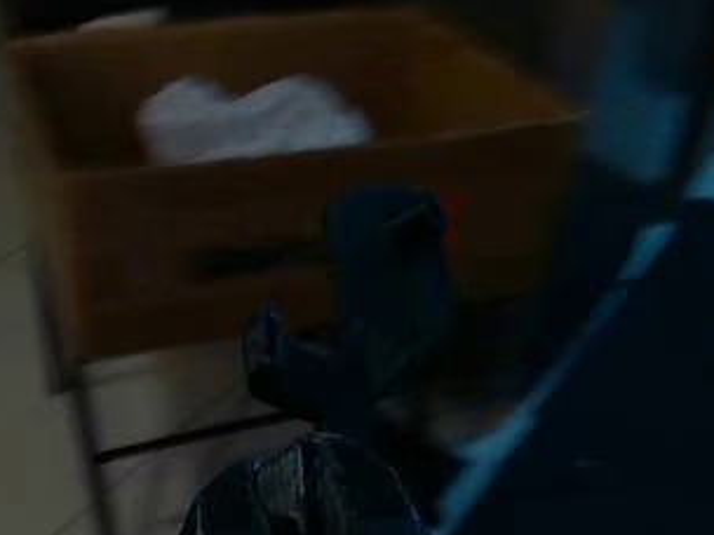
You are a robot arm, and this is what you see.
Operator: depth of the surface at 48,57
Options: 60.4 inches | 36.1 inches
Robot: 36.1 inches
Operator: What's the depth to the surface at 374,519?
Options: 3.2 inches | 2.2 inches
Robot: 3.2 inches
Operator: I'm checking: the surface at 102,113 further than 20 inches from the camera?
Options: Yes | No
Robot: Yes
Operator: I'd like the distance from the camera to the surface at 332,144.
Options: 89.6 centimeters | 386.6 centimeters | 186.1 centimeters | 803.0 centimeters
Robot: 89.6 centimeters
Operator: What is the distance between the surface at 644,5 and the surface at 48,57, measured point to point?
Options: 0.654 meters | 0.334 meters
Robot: 0.654 meters
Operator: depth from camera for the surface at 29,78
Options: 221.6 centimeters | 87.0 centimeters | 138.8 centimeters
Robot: 87.0 centimeters
